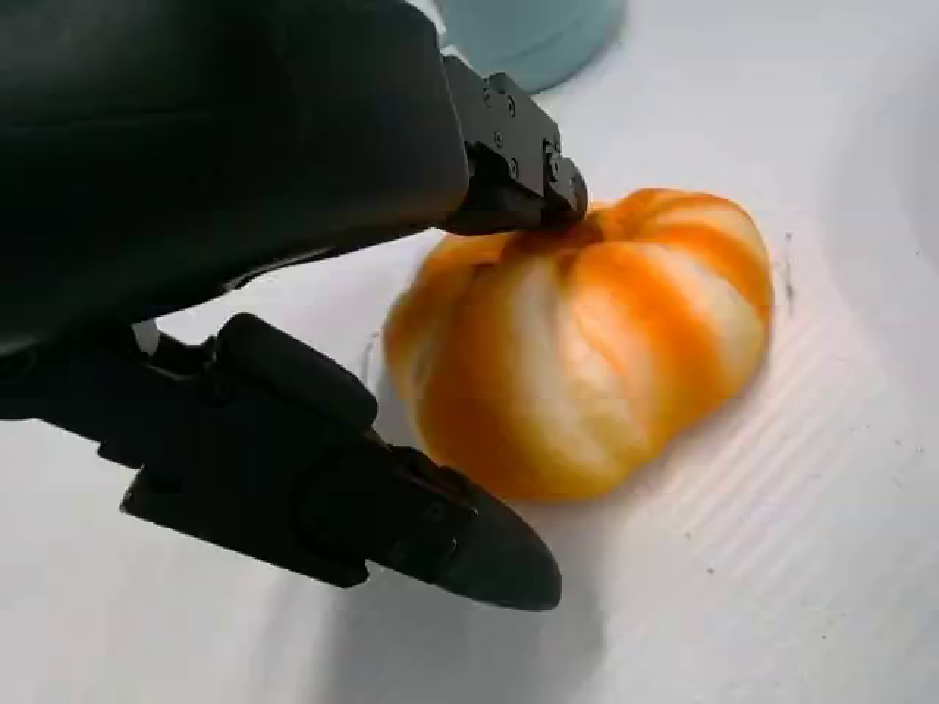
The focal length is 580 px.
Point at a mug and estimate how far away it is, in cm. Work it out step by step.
Location: (536, 40)
Edges: (452, 46), (603, 46)
Apparent size = 603 - 452 = 151 px
True size ≈ 6.9 cm
Depth = focal length × true size / apparent size = 580 × 6.9 / 151 = 26.5 cm
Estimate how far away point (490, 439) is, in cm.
13.4
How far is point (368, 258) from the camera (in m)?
0.26
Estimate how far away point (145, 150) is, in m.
0.05
